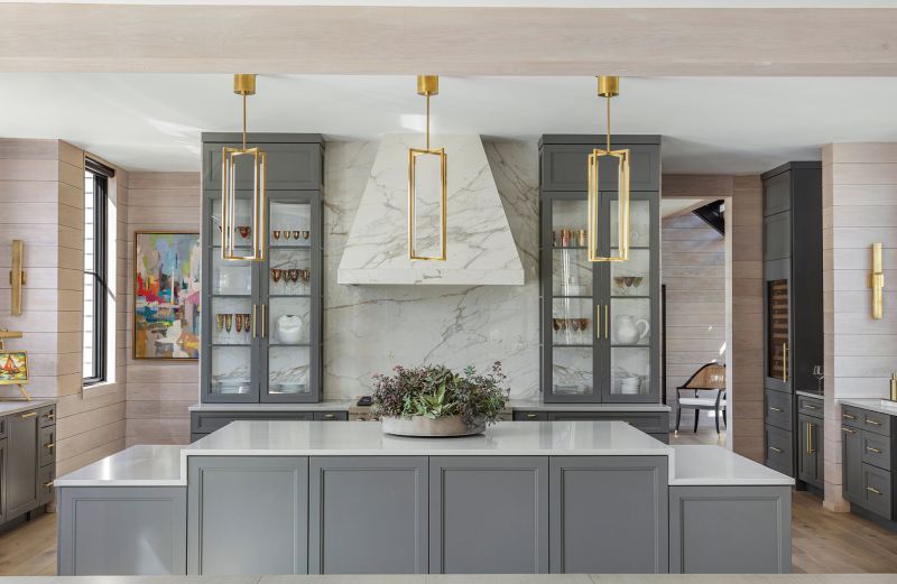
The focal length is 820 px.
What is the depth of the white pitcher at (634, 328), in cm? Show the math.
Endpoints: (613, 330), (649, 330)
Real span ≈ 25.6 cm
Apparent span = 649 − 613 = 36 px
Depth = focal length × real span ÷ apparent span = 820 × 25.6 ÷ 36 = 583.1 cm
